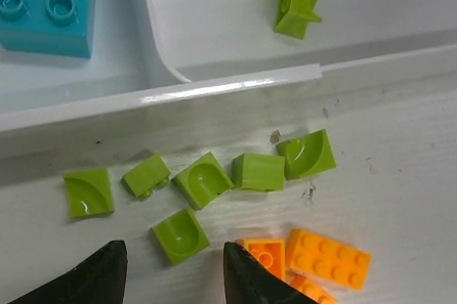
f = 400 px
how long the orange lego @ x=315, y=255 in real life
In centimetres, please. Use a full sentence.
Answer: The estimate for the length of the orange lego @ x=315, y=255 is 3.4 centimetres.
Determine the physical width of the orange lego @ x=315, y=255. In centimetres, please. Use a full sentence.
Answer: Width-wise, the orange lego @ x=315, y=255 comes in at 1.5 centimetres.
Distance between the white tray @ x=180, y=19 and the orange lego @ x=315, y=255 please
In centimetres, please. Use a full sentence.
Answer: The white tray @ x=180, y=19 and the orange lego @ x=315, y=255 are 10.5 centimetres apart.
